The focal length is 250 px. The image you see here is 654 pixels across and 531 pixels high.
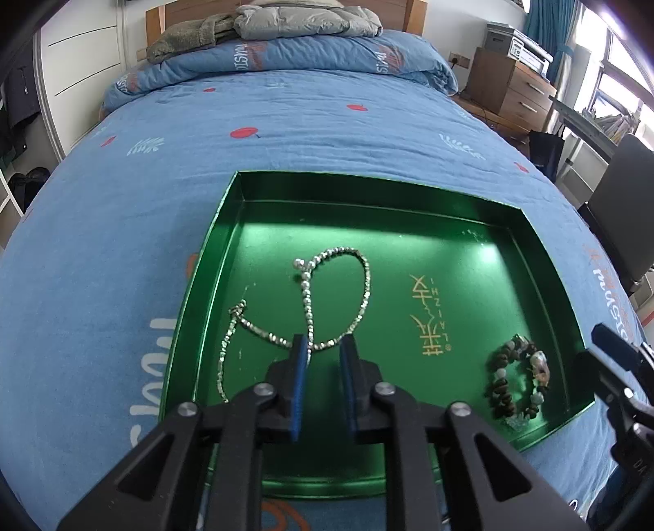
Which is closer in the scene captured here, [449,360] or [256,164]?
[449,360]

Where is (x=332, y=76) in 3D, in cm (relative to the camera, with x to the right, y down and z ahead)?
(2.7, -64.9, 63.1)

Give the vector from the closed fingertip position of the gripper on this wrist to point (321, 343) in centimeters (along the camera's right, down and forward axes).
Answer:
(-0.1, 0.6, 1.5)

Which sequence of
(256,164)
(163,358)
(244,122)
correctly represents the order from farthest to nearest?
(244,122) > (256,164) > (163,358)

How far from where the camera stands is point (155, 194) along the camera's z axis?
0.225m

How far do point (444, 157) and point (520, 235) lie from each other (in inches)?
7.45

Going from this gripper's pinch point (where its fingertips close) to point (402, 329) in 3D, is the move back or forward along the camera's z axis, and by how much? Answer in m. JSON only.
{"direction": "forward", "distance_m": 0.026}

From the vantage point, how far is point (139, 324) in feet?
0.468

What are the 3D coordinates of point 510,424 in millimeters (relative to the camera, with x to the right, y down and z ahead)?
(131, 104, 115)

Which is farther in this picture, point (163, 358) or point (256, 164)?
point (256, 164)

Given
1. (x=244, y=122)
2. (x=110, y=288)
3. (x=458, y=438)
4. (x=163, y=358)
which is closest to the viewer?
(x=458, y=438)

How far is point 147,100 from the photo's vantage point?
0.535m

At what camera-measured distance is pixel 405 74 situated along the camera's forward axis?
76.3 centimetres

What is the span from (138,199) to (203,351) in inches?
8.35

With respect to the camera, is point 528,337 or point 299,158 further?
point 299,158

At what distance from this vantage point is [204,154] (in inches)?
10.82

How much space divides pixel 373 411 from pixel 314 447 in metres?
0.066

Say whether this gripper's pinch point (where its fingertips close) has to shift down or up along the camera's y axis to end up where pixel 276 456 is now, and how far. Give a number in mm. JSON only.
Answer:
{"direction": "down", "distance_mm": 63}

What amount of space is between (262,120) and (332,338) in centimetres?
37.3

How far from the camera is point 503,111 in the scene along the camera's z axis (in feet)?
3.202

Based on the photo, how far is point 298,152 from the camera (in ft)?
0.934

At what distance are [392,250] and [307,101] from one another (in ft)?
1.398

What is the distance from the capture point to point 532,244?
0.194m

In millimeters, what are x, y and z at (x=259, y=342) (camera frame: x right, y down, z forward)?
(-39, 41, 145)

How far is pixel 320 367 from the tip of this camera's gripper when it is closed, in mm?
21

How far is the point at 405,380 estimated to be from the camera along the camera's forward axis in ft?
0.448

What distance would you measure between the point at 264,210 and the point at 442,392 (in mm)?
196
